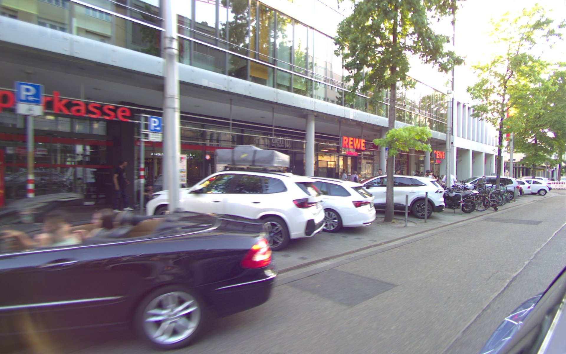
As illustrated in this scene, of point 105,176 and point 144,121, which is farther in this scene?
point 105,176

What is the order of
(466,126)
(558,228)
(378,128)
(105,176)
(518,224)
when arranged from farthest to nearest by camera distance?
1. (466,126)
2. (378,128)
3. (105,176)
4. (518,224)
5. (558,228)

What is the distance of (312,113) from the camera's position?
13184 millimetres

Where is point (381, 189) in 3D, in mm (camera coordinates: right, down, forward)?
(4008, 587, 11481)

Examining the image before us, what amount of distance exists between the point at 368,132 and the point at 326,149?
3783mm

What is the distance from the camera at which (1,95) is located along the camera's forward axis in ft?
21.1

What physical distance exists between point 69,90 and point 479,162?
33336mm

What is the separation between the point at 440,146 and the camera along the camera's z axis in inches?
1057

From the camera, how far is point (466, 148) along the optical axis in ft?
87.4

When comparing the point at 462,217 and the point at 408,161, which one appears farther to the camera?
the point at 408,161

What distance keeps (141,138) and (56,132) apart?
5.19 metres

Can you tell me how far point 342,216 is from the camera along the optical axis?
7942 millimetres

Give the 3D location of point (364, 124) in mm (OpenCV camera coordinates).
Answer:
(4736, -2615, 16331)

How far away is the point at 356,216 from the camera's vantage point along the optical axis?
7.88 m

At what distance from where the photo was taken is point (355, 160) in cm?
2109

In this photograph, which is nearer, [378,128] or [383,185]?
[383,185]

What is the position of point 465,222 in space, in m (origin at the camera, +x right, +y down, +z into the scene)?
(6.40, 1.61, 10.04)

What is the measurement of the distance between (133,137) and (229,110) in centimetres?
382

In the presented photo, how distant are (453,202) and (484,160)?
66.6 ft

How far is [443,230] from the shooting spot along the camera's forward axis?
28.3 ft

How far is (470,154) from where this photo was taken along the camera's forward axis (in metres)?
26.3

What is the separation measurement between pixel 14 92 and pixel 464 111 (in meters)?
28.4

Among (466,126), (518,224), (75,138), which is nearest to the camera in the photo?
(518,224)
